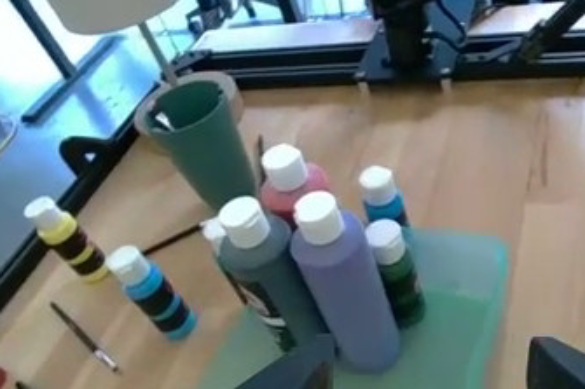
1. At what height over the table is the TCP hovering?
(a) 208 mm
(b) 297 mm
b
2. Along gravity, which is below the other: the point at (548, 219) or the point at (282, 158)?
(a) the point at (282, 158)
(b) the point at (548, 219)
b
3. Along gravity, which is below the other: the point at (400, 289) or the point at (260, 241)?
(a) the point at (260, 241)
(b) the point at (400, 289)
b
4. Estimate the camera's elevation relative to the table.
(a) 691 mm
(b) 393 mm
b
